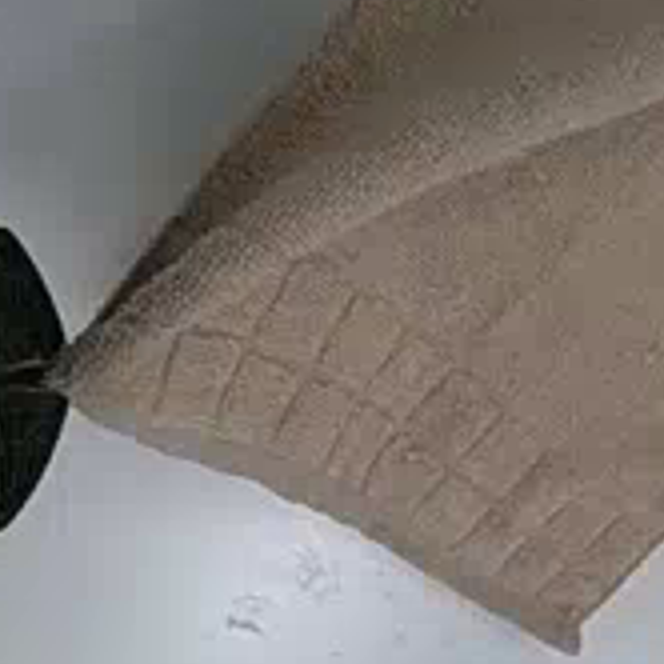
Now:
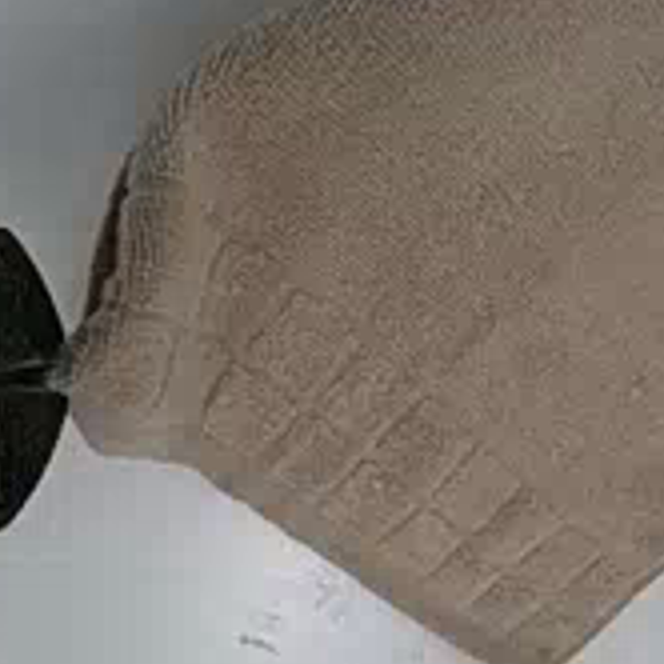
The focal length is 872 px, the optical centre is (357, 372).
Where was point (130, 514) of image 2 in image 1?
[121, 496]
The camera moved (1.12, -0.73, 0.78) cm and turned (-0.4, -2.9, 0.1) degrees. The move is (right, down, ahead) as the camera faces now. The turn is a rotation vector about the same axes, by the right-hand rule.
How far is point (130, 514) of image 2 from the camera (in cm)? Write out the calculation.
In image 1: (121, 496)
Lens distortion: small
Without the rotation = (121, 496) rotated by (0.4, 2.9, -0.1) degrees = (168, 489)
Shift in x = 168 - 130 = 38 px
Pixels from centre = 168 - 357 = -189 px
Depth = (focal length × move right - pixels from centre × move ahead) / shift = (872 × 1.12 - (-189) × 0.78) / 38 = (976.64 - (-147.42)) / 38 = 1124.06 / 38 = 29.6 cm
